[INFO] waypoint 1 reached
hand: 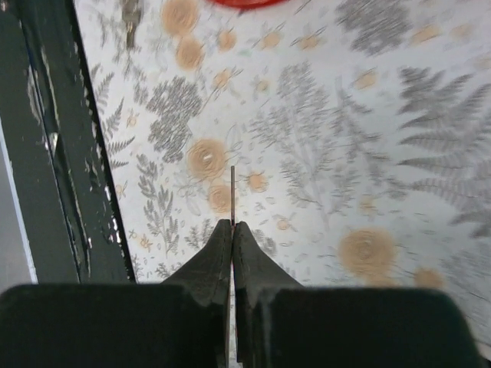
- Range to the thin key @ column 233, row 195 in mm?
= 323
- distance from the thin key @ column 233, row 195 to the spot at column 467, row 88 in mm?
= 218
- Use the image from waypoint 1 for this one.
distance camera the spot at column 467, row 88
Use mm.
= 277
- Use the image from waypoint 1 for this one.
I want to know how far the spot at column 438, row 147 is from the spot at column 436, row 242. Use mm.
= 81
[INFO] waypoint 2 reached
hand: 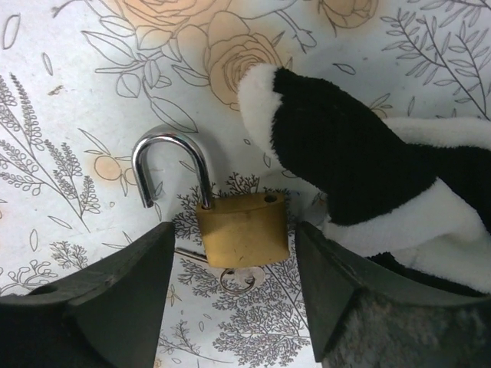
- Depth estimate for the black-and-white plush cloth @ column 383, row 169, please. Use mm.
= 104
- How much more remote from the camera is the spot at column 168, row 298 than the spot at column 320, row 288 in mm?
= 72
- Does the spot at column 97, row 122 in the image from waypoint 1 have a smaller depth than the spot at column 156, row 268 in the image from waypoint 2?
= no
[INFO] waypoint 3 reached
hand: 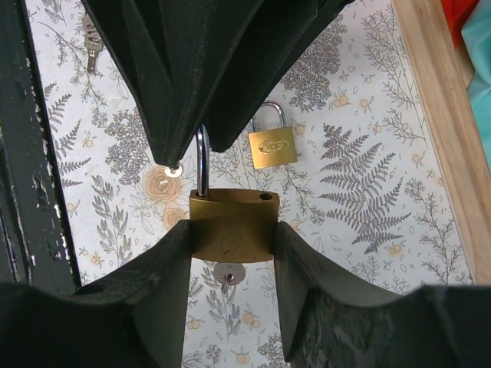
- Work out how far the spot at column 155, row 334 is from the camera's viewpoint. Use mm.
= 72
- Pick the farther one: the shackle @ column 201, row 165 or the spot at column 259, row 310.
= spot at column 259, row 310
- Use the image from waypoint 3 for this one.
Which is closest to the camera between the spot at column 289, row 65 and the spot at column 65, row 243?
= spot at column 289, row 65
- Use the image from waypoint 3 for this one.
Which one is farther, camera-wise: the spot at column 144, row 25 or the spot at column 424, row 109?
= spot at column 424, row 109
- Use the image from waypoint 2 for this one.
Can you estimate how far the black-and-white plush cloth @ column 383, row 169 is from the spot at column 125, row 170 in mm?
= 97
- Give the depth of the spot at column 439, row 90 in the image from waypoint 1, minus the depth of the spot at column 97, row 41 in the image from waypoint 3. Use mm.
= -72
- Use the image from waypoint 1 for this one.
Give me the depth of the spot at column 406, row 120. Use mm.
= 288
